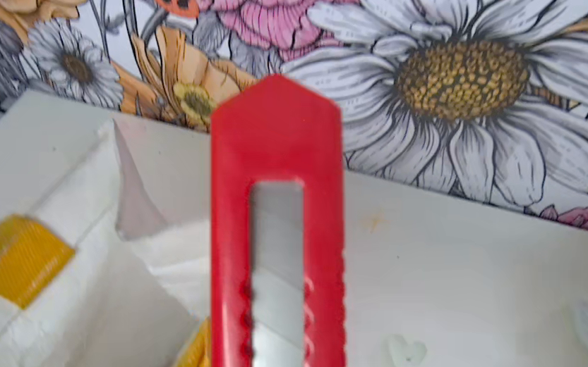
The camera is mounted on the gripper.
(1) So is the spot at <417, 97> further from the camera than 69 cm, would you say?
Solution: nope
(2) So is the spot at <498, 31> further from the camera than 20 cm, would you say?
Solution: yep
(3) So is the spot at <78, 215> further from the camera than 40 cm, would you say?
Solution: nope
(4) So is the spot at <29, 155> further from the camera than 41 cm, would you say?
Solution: yep
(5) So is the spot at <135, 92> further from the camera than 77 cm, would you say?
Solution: nope
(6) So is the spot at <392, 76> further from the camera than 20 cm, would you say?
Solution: yep
